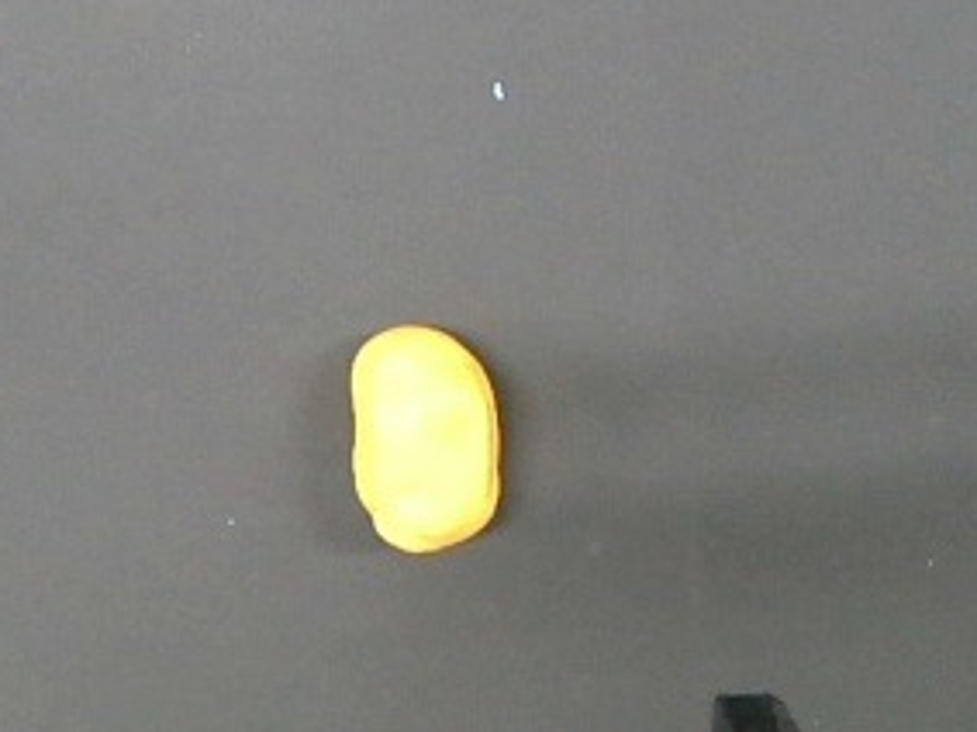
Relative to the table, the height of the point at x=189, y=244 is 0 mm.
